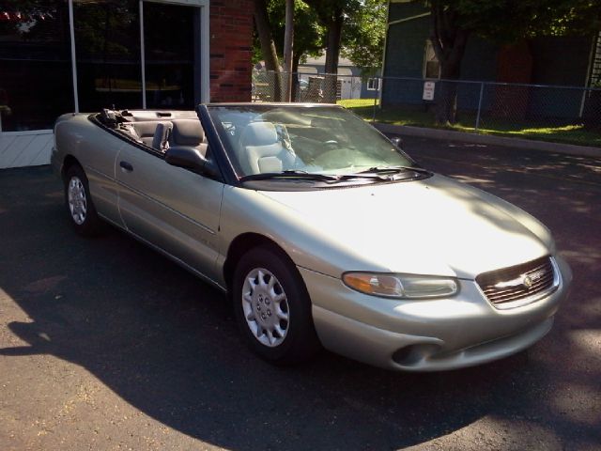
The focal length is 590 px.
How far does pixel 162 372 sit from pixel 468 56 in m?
21.7

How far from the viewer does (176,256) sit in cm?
426

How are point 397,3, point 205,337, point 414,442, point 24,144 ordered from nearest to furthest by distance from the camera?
point 414,442
point 205,337
point 24,144
point 397,3

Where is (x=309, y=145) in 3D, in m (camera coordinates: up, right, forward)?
(0.59, 0.07, 4.29)

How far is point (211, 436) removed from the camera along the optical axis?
2.81 m

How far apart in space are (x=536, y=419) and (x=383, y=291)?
1.05 m

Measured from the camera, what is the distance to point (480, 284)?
9.82ft

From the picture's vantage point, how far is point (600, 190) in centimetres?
900

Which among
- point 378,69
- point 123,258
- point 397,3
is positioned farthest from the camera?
point 378,69

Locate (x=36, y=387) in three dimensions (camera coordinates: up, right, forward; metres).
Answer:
(-0.87, -1.42, 3.15)

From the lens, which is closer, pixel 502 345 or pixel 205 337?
pixel 502 345

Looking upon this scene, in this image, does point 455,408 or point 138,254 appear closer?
point 455,408

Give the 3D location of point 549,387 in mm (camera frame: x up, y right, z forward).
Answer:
(-922, 1419, 3344)

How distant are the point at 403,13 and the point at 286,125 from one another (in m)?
21.7

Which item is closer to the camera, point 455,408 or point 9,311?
point 455,408

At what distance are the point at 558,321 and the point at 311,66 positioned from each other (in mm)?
56590

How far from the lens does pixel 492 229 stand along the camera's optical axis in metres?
3.44

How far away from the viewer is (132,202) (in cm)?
468

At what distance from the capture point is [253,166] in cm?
391

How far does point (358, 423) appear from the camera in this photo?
9.66 ft

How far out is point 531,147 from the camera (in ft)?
46.1

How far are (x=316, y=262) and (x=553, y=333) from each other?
6.55 feet

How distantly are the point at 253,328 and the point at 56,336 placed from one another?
50.1 inches
